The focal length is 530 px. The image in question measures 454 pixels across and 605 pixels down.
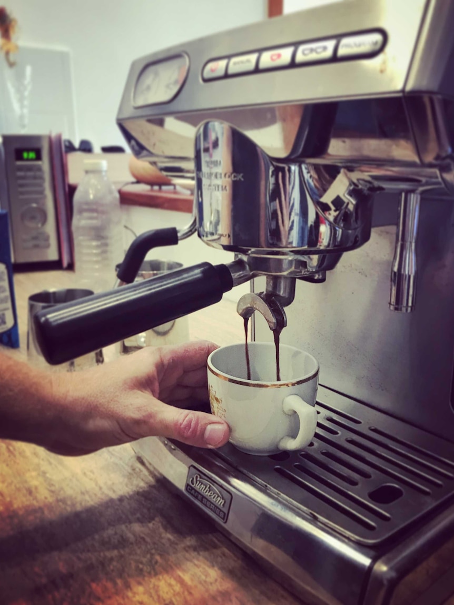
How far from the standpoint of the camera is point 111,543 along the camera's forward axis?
0.35 metres

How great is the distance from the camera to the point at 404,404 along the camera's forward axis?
1.36ft

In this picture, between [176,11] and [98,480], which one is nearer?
[98,480]

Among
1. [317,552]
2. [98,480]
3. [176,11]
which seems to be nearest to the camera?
[317,552]

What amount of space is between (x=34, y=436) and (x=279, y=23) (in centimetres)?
30

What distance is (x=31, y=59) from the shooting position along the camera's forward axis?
2732 millimetres

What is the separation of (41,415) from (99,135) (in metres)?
2.94

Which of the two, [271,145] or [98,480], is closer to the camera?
[271,145]

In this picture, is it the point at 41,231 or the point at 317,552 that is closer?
the point at 317,552

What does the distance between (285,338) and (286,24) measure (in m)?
0.28

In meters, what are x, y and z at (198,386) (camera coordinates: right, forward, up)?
(-0.02, 0.45, -0.07)

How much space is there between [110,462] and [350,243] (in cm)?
27

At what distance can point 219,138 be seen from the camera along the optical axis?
0.34 m

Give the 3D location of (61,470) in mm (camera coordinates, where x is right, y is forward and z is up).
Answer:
(-136, 434, -138)

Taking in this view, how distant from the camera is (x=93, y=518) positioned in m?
0.37

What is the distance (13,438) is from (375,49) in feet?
1.06

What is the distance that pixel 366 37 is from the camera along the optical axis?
0.84 ft

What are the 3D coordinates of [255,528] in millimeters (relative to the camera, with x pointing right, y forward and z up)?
(17, 323, -138)

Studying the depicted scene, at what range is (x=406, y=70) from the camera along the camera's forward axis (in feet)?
0.80

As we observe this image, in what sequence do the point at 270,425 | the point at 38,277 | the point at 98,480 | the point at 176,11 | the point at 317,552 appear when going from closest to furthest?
the point at 317,552
the point at 270,425
the point at 98,480
the point at 38,277
the point at 176,11

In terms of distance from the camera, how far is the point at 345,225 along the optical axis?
0.34 meters

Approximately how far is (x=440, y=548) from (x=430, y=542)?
1 centimetres

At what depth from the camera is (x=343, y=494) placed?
0.33 m
